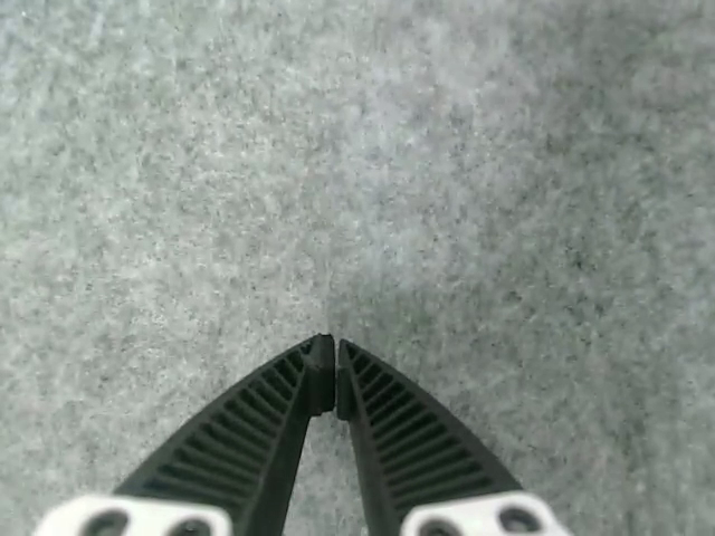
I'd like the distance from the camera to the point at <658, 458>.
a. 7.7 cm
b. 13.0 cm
b
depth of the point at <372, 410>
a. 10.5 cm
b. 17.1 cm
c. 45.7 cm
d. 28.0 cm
a
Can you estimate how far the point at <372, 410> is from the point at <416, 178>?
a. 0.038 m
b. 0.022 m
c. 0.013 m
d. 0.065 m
d
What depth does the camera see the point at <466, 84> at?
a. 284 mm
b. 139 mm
b
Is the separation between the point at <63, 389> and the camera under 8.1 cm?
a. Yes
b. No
b
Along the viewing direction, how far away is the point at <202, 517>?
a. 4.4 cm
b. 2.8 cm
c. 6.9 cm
c
